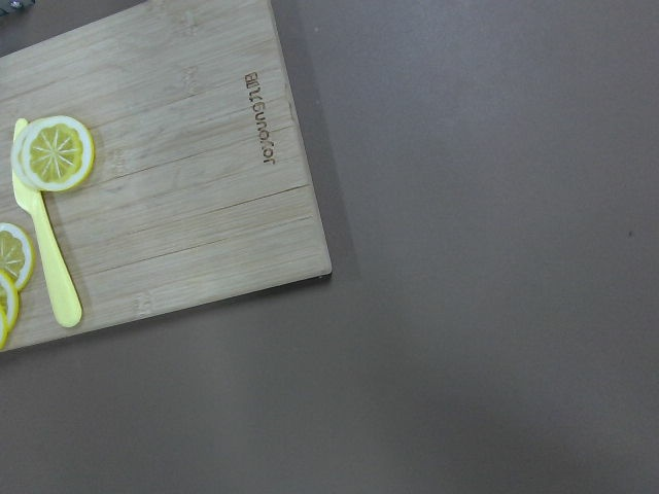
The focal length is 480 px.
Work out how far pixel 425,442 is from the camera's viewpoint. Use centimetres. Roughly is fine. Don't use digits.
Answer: Thirty-three centimetres.
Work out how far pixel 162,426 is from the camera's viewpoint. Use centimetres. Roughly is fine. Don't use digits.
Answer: Thirty-seven centimetres.
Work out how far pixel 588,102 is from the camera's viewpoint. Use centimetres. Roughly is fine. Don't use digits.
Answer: Thirty-two centimetres.
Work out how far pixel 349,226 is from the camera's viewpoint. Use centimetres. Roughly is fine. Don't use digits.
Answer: Thirty-five centimetres.
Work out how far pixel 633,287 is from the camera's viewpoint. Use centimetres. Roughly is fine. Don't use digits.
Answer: Thirty-one centimetres.
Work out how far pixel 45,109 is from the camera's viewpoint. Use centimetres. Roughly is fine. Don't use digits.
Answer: Thirty-nine centimetres.
